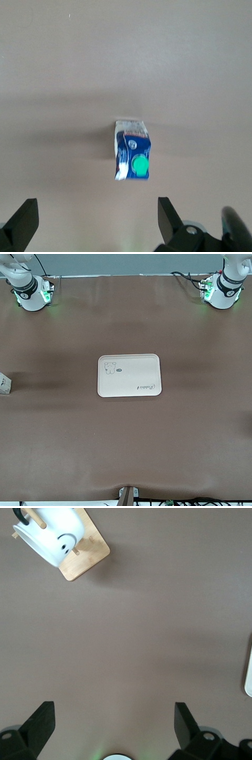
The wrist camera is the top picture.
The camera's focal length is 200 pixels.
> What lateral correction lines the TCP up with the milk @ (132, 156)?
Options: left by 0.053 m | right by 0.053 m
right by 0.053 m
